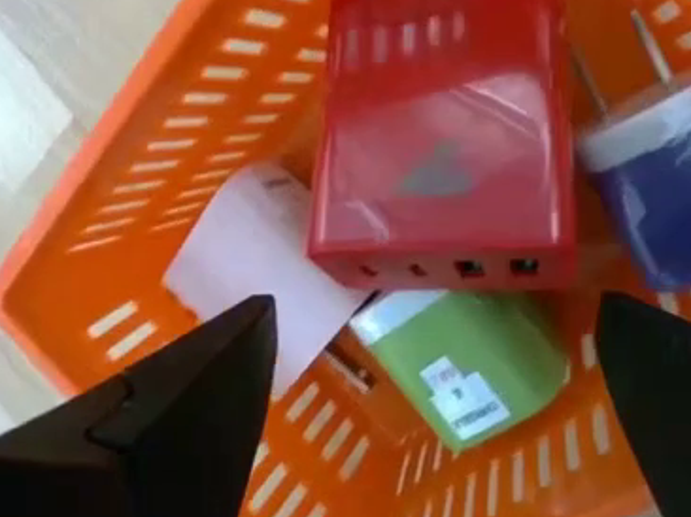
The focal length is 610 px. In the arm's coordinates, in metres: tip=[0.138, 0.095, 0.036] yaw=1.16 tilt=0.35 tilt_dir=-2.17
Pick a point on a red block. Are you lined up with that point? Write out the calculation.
Red block: at (442, 127)
Spot straight below the gripper: (494, 240)
Error right in the image ≈ -0.001 m
Error up in the image ≈ 0.035 m
Image right, in the arm's axes = (cos(yaw), sin(yaw)) = (cos(1.16), sin(1.16)) = (0.399, 0.917)
Image up, in the arm's axes = (-sin(yaw), cos(yaw)) = (-0.917, 0.399)
Move = error right × image right + error up × image up = -0.001 × (0.399, 0.917) + 0.035 × (-0.917, 0.399) = (-0.032, 0.013) m
New position = tip + move = (0.138, 0.095) + (-0.032, 0.013) = (0.106, 0.108) m
Length of the move = √((-0.032)² + 0.013²) = 0.035 m
Lined up (within 0.02 m)? 0.035 ≥ 0.02, so no
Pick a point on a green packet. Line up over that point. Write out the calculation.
Green packet: at (459, 361)
Spot straight below the gripper: (494, 240)
Error right in the image ≈ -0.001 m
Error up in the image ≈ -0.018 m
Image right, in the arm's axes = (cos(yaw), sin(yaw)) = (cos(1.16), sin(1.16)) = (0.399, 0.917)
Image up, in the arm's axes = (-sin(yaw), cos(yaw)) = (-0.917, 0.399)
Move = error right × image right + error up × image up = -0.001 × (0.399, 0.917) + (-0.018) × (-0.917, 0.399) = (0.016, -0.008) m
New position = tip + move = (0.138, 0.095) + (0.016, -0.008) = (0.154, 0.087) m
Length of the move = √(0.016² + (-0.008)²) = 0.018 m
Lined up already (within 0.02 m)? 0.018 < 0.02, so yes
